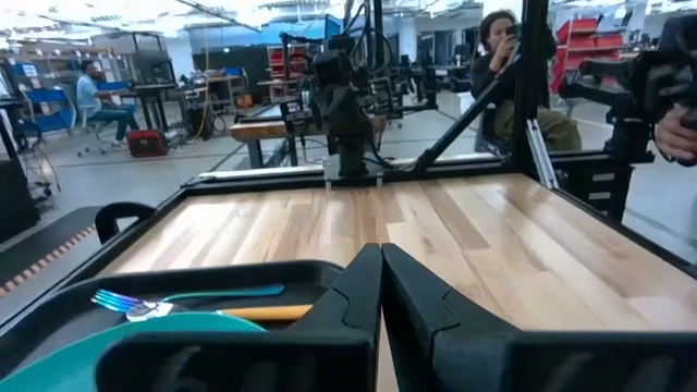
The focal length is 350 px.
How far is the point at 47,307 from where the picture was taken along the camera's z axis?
0.384m

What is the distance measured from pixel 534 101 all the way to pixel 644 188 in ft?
10.370

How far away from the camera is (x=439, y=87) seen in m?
1.817

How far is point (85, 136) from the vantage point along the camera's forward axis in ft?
18.148

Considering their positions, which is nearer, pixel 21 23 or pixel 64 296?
pixel 64 296

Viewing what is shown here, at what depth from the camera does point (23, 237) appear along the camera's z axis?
2.713 meters

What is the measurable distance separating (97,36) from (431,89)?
5225 mm

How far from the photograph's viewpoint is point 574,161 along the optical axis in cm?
76.9

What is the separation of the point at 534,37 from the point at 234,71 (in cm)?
529.7

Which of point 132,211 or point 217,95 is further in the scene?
point 217,95

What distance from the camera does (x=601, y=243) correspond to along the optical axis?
0.469 m

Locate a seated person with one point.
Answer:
(498, 57)

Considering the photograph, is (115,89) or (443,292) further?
(115,89)

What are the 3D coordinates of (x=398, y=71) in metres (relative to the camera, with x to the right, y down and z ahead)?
(0.281, -0.762, 2.100)

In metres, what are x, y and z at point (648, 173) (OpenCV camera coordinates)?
(2.840, -0.242, 3.328)

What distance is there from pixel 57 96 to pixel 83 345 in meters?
5.799

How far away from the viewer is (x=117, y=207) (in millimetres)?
612

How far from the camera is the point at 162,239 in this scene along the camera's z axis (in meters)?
0.578
